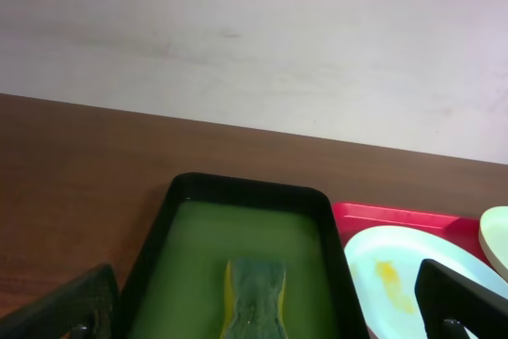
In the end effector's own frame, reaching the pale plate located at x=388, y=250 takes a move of 6 in right, 7 in down and 8 in forward.
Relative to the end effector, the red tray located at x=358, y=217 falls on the right.
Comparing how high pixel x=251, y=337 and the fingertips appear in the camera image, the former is lower.
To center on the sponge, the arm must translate left.
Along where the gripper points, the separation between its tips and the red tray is 11 in.
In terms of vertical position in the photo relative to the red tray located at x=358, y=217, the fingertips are further down.
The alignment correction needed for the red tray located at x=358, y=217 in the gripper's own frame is 5 in right and 7 in down.
